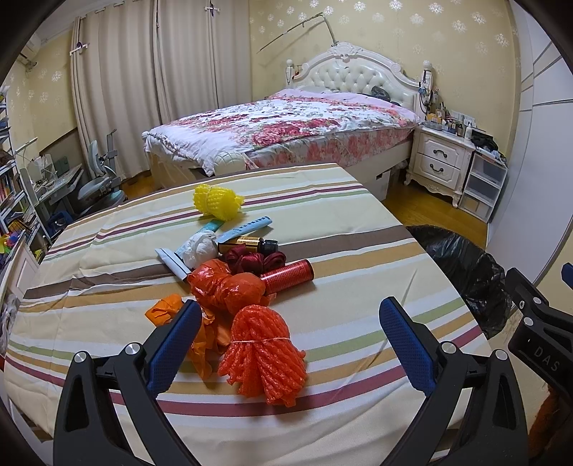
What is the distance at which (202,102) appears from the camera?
2.315 m

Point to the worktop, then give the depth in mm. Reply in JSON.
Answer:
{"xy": [358, 222], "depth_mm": 301}

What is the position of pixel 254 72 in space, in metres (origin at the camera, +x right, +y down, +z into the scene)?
(-0.517, -2.499, 2.544)

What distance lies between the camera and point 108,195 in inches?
65.37

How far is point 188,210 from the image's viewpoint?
1.176 ft

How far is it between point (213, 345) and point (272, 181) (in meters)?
0.321

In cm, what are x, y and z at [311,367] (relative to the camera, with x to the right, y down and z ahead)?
(1.8, 10.4, 15.9)

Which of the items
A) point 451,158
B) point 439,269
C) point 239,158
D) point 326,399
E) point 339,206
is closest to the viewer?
point 326,399

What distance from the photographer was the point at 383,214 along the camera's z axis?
0.314 metres

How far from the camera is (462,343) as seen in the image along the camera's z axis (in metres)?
0.149

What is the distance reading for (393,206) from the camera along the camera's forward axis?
1.467m

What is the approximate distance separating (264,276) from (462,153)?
5.940 ft

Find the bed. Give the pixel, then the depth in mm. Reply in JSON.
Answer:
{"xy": [287, 125], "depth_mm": 784}

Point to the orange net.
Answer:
(263,353)

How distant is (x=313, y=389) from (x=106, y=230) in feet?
1.505

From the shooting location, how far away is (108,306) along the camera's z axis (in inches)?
7.91

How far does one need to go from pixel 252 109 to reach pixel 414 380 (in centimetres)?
173.1

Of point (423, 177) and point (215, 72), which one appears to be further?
point (215, 72)

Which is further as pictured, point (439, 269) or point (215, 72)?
point (215, 72)

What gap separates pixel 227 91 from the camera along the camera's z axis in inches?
97.18
